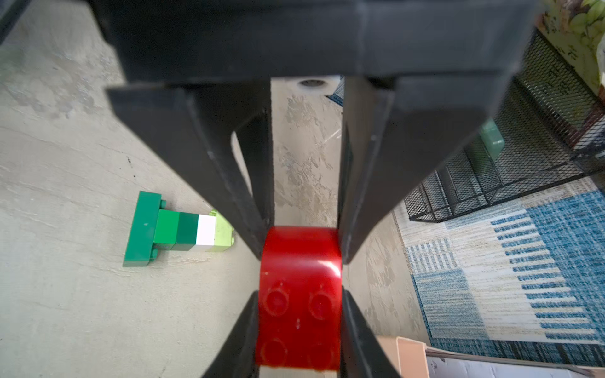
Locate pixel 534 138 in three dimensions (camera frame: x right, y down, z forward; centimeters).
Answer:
(44.8, -8.7, 40.4)

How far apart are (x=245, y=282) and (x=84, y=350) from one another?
14.6 cm

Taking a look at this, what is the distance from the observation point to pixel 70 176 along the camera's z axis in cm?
20.6

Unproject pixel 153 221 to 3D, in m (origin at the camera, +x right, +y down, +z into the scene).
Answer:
(-0.142, 0.031, 0.207)

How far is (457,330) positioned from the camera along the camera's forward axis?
18.65 inches

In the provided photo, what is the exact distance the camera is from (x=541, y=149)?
1.295ft

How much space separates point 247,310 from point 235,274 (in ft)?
0.707

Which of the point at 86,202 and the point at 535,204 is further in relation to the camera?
the point at 535,204

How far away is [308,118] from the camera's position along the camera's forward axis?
1.692 feet

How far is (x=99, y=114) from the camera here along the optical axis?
0.242 m

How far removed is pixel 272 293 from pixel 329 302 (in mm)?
20

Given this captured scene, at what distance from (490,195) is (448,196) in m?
0.079

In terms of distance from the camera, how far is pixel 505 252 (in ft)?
1.423

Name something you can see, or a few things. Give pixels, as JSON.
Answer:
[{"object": "red brick", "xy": [299, 288]}]

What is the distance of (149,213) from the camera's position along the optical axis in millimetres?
208

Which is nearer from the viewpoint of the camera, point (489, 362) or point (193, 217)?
point (193, 217)

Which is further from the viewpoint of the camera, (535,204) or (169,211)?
(535,204)

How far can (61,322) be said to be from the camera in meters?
0.170
